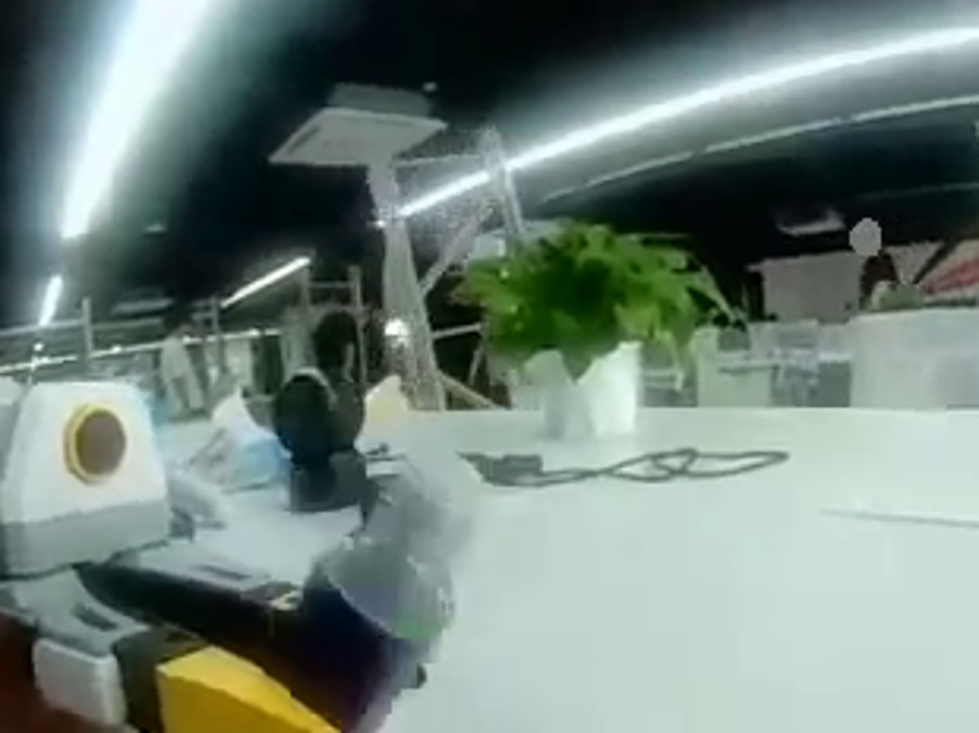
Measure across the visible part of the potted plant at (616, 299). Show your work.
True span ≈ 29.5 cm
Opposite edges: (521, 371), (683, 249)
Apparent span = sqrt((683 - 521)^2 + (371 - 249)^2) = 203 px
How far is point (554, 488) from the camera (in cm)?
63.4
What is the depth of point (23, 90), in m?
2.553
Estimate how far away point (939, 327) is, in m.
1.071
